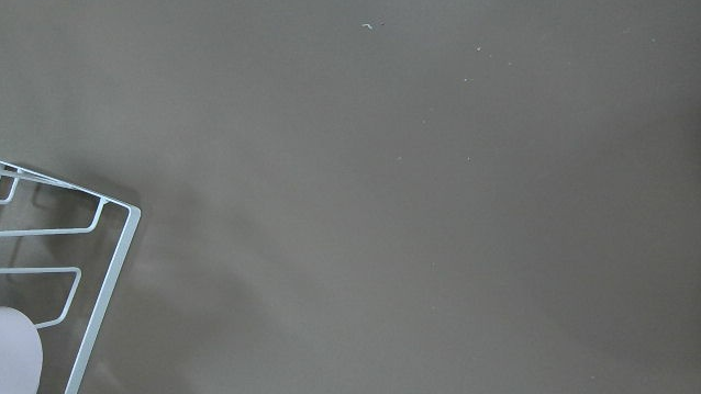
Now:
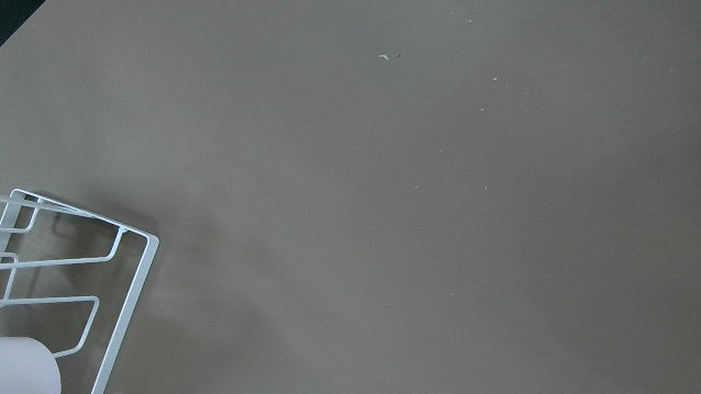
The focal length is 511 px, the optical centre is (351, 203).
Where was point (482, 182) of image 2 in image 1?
[465, 153]
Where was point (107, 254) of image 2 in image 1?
[88, 225]
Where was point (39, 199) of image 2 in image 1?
[18, 170]
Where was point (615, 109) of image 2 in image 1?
[598, 80]
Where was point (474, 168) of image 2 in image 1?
[457, 139]
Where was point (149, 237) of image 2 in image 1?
[131, 208]
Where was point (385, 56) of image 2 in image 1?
[368, 25]
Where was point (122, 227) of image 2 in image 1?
[103, 199]
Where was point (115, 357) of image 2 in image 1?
[99, 328]
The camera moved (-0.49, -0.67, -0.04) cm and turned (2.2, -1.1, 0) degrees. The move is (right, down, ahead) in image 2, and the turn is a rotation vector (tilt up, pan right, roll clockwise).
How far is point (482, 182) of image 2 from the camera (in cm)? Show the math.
Match in image 1: (465, 153)
Lens distortion: small
With the camera's turn undone = (465, 153) rotated by (-2.2, 1.1, 0) degrees = (475, 173)
Parallax in y = 173 - 182 = -9 px, too small to triangulate
Depth ~ 36.7 cm
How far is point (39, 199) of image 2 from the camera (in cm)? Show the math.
Match in image 1: (18, 170)
Lens distortion: small
With the camera's turn undone = (18, 170) rotated by (-2.2, 1.1, 0) degrees = (32, 190)
Parallax in y = 190 - 199 = -9 px, too small to triangulate
Depth ~ 40.9 cm
